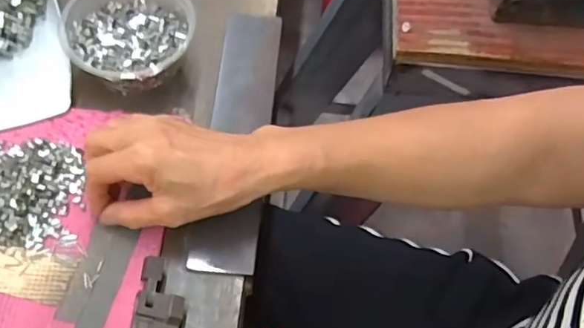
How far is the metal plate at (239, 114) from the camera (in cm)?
44.5
